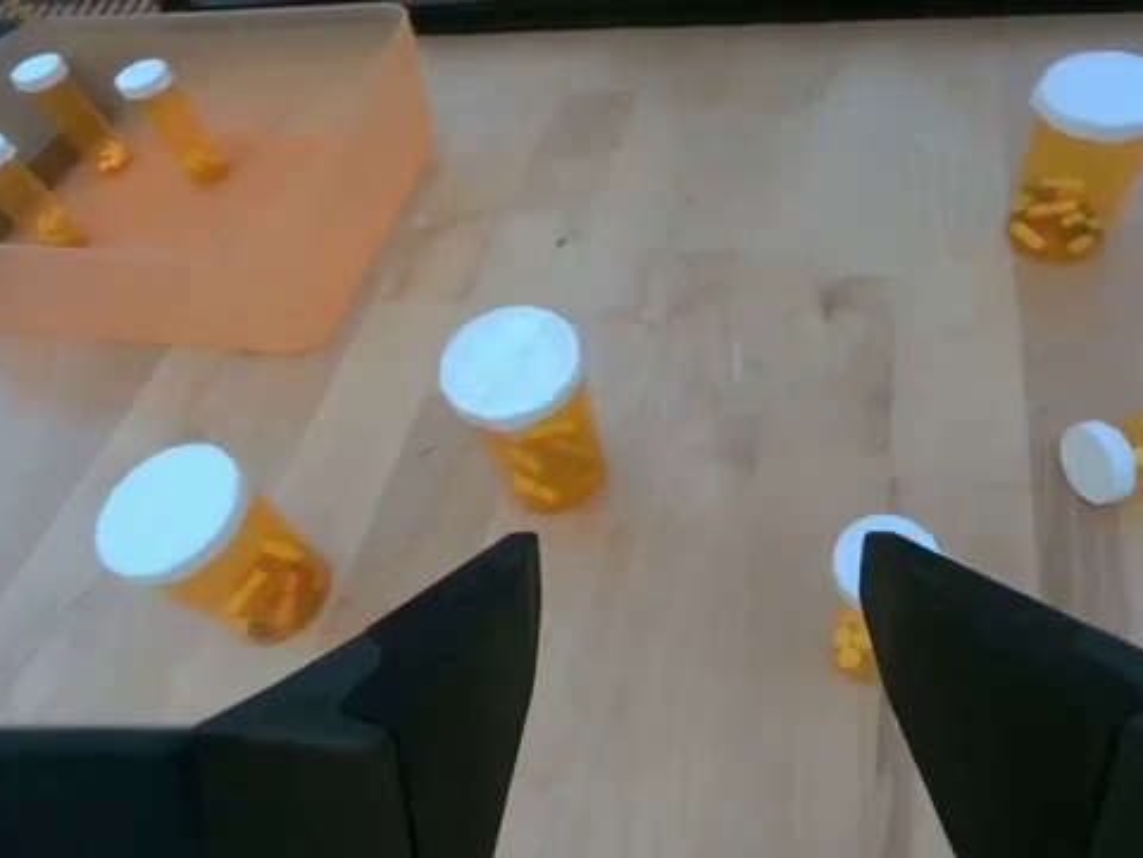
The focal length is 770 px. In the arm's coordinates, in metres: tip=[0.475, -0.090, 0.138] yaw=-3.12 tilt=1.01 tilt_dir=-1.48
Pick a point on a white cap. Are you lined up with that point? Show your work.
White cap: pixel (1108, 94)
Going straight down, the gripper lands at: (730, 798)
Offset right in the picture: about 0.152 m
Offset up in the picture: about 0.208 m
Picture right, in the arm's axes = (cos(yaw), sin(yaw)) = (cos(-3.12), sin(-3.12)) = (-1.000, -0.022)
Picture up, in the arm's axes = (-sin(yaw), cos(yaw)) = (0.022, -1.000)
Move = offset right * picture right + offset up * picture up = 0.152 * (-1.000, -0.022) + 0.208 * (0.022, -1.000) = (-0.147, -0.211) m
Target = tip + move = (0.475, -0.090) + (-0.147, -0.211) = (0.328, -0.301) m
Distance to move = sqrt((-0.147)^2 + (-0.211)^2) = 0.257 m
Lined up (within 0.02 m)? 0.257 >= 0.02, so no
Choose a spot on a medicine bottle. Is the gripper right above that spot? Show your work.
Medicine bottle: pixel (191, 537)
Going straight down, the gripper lands at: (730, 798)
Offset right in the picture: about -0.147 m
Offset up in the picture: about 0.058 m
Picture right, in the arm's axes = (cos(yaw), sin(yaw)) = (cos(-3.12), sin(-3.12)) = (-1.000, -0.022)
Picture up, in the arm's axes = (-sin(yaw), cos(yaw)) = (0.022, -1.000)
Move = offset right * picture right + offset up * picture up = -0.147 * (-1.000, -0.022) + 0.058 * (0.022, -1.000) = (0.148, -0.055) m
Target = tip + move = (0.475, -0.090) + (0.148, -0.055) = (0.623, -0.145) m
Distance to move = sqrt(0.148^2 + (-0.055)^2) = 0.158 m
Lined up (within 0.02 m)? 0.158 >= 0.02, so no
